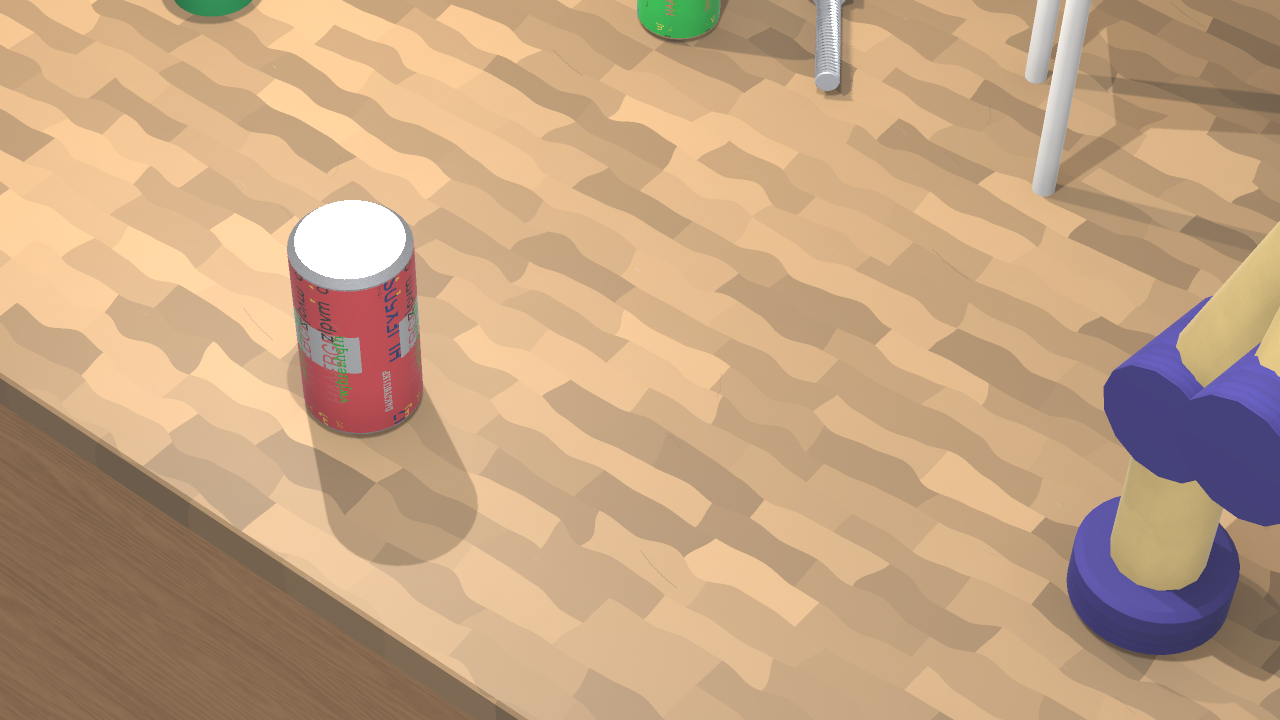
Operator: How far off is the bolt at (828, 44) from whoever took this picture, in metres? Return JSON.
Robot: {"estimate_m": 1.62}
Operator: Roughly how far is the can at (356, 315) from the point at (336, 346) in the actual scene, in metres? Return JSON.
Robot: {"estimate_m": 0.03}
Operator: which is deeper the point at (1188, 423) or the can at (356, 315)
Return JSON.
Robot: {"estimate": "can at (356, 315)"}
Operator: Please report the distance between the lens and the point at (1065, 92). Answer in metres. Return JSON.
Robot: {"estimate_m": 1.50}
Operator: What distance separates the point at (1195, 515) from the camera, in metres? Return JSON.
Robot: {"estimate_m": 1.28}
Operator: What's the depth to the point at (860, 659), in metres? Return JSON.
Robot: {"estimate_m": 1.33}
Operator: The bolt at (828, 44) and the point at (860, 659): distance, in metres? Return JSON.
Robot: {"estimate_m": 0.45}
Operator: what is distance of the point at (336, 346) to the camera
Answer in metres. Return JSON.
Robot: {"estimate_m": 1.37}
